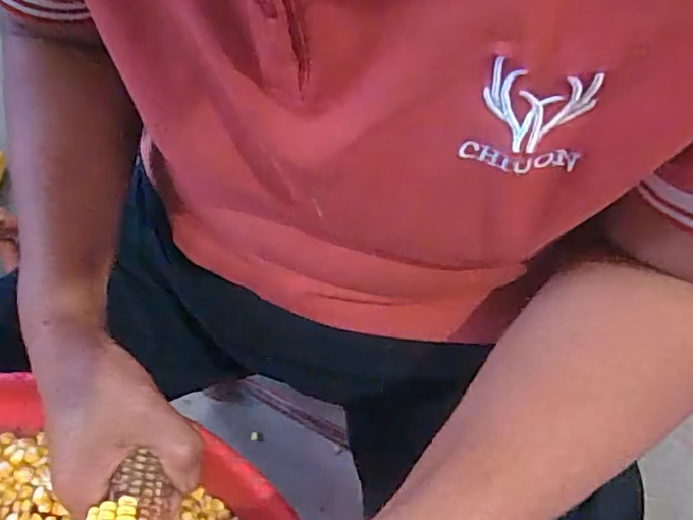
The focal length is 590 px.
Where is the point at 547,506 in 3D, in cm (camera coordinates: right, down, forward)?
(8.1, 10.2, 25.4)

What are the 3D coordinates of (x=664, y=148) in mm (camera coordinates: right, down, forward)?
(98, -35, 204)

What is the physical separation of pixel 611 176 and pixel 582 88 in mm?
38

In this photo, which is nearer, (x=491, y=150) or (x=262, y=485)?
(x=491, y=150)

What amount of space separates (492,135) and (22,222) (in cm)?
27.1

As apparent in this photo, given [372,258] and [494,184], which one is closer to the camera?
[494,184]

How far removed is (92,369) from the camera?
29.6cm

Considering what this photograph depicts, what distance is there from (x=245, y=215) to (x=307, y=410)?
472 millimetres

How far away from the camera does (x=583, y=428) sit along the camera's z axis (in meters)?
0.26

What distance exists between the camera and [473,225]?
0.878 ft

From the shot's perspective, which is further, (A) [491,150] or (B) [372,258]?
(B) [372,258]

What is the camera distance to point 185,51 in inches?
9.73

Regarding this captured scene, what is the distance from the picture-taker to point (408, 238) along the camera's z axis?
288 mm

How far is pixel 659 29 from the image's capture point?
0.18 metres

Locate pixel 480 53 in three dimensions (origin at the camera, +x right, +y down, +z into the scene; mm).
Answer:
(41, -65, 197)

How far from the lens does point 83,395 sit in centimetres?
28.9

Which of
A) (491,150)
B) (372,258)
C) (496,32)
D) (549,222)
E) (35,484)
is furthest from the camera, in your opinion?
(35,484)

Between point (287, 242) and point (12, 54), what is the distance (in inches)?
8.33

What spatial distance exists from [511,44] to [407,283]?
16.1 cm

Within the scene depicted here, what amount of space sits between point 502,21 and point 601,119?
0.05 m

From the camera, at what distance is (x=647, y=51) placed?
0.596 feet

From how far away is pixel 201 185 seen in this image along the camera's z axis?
0.31 meters

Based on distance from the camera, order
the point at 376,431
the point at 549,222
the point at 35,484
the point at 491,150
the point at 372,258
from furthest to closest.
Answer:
1. the point at 376,431
2. the point at 35,484
3. the point at 372,258
4. the point at 549,222
5. the point at 491,150
